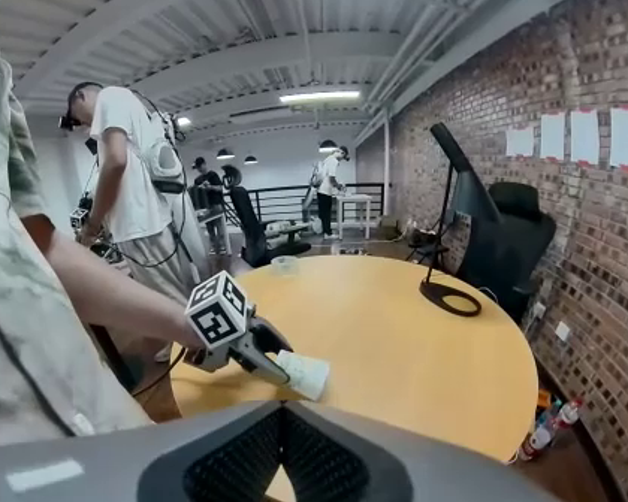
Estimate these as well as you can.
As far as I can tell, the point at 196,150 is 15.9 feet from the camera.
As far as I can tell, the point at 302,141 is 16.4 feet from the camera.
Relative to the camera, the point at 495,251 sits at a depth of 3.7 feet.
Measured from the camera, the point at 465,223 is 7.0 feet away.
The vector from the point at 495,251 to the point at 196,150 has a length of 19.0 feet.
